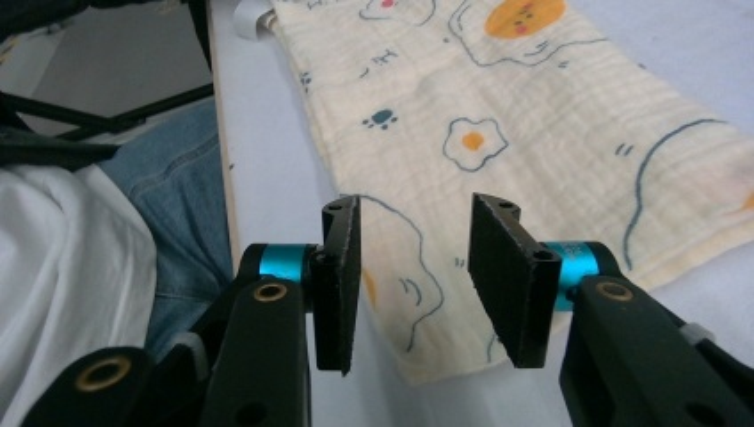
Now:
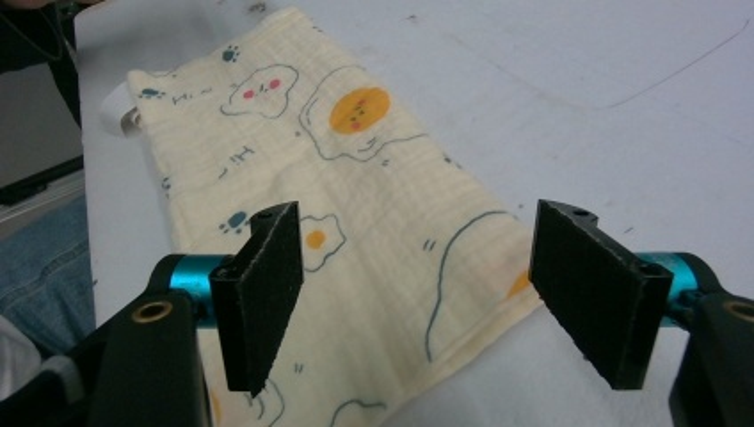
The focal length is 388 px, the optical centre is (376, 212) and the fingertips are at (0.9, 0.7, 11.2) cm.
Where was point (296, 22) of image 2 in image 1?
out of view
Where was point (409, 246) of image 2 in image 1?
[596, 150]
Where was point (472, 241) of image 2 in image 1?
[685, 147]
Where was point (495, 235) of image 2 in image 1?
[717, 143]
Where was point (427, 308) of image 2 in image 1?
[623, 214]
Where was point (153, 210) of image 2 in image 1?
[289, 105]
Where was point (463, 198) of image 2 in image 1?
[667, 104]
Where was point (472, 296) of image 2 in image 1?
[688, 204]
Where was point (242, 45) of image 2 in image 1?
out of view
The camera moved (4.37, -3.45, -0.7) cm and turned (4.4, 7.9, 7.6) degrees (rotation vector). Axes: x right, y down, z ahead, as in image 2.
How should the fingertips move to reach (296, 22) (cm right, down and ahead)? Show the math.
Match in image 1: out of view, so can't triangulate
Depth by eye ≈ 27.8 cm
Right of the camera ≈ -5.8 cm
Down from the camera ≈ -13.8 cm
From the fingertips = (right, down, depth) − fingertips = (-5.8, -13.8, 27.8) − (0.9, 0.7, 11.2) = (-6.7, -14.5, 16.6) cm
Between the fingers? no
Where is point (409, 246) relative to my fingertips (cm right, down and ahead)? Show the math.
Match in image 1: (596, 150)
Lens distortion: small
Corrected for the turn = (596, 150) rotated by (-4.4, -7.9, -7.6) degrees = (521, 160)
Shift in x = 521 − 409 = 112 px
Pixels from centre = 521 − 376 = 145 px
Depth = (focal length × move right − pixels from centre × move ahead) / shift = (388 × 4.37 − 145 × (-0.7)) / 112 = (1695.56 − (-101.5)) / 112 = 1797.06 / 112 = 16.0 cm
Right of the camera = (x − centre x) × depth / focal length = (409 − 376) × 16.0 / 388 = 1.4 cm
Down from the camera = (y − centre y) × depth / focal length = (246 − 212) × 16.0 / 388 = 1.4 cm
From the fingertips = (right, down, depth) − fingertips = (1.4, 1.4, 16.0) − (0.9, 0.7, 11.2) = (0.5, 0.7, 4.8) cm
Between the fingers? no
